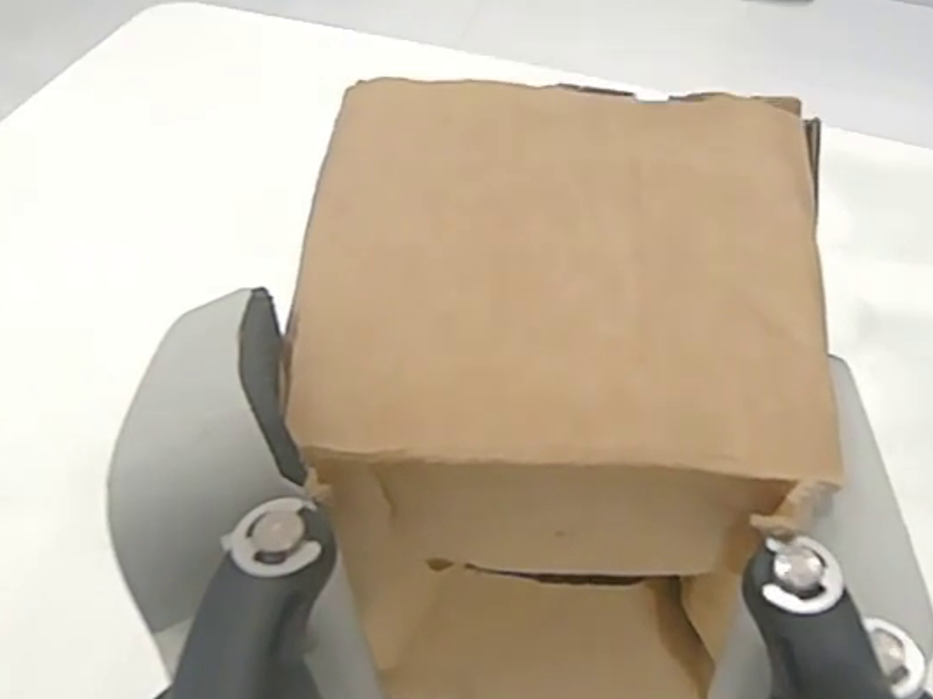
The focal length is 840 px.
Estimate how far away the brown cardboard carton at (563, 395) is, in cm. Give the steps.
Physical span ≈ 6.4 cm
Endpoints: (288, 390), (832, 400)
Span in the image = √((832 - 288)² + (400 - 390)²) = 544 px
Depth = focal length · physical span / span in the image = 840 · 6.4 / 544 = 9.9 cm
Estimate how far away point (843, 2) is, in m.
2.561
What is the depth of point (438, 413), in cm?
9.5
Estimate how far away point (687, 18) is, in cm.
231.6
